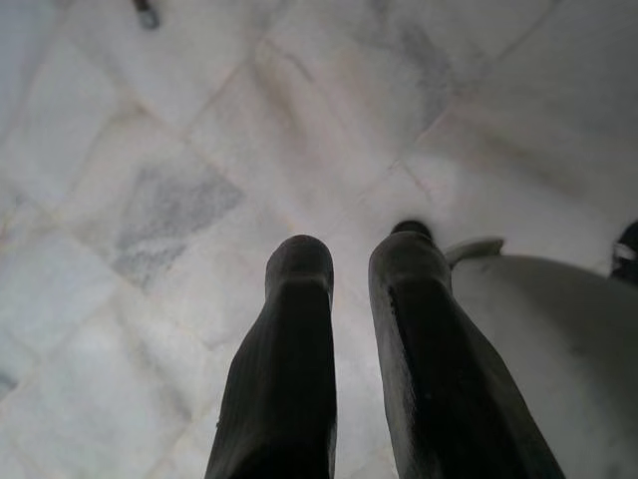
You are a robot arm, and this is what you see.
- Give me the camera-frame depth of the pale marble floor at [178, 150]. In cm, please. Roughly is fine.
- ~61 centimeters.
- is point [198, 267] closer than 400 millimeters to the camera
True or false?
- False.
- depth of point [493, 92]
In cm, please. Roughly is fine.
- ~55 centimeters.
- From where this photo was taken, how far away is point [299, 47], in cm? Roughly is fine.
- ~57 centimeters.
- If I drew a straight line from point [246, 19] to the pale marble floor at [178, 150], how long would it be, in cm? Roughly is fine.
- ~21 centimeters.
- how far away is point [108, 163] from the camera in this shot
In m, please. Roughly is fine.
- ~0.63 meters.
